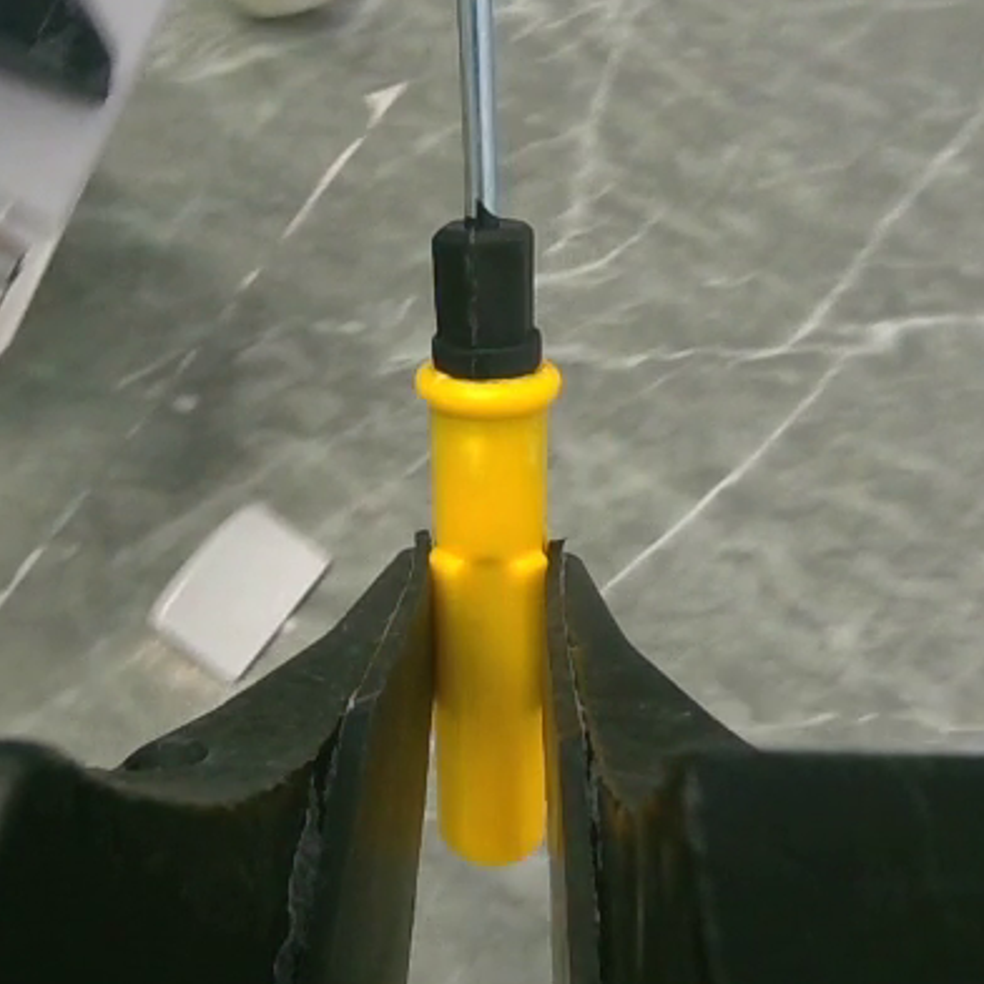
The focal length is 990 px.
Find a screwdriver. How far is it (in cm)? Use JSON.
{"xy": [488, 385], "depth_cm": 11.9}
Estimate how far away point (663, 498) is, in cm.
36.1
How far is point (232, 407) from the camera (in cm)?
33.8
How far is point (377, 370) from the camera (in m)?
0.36
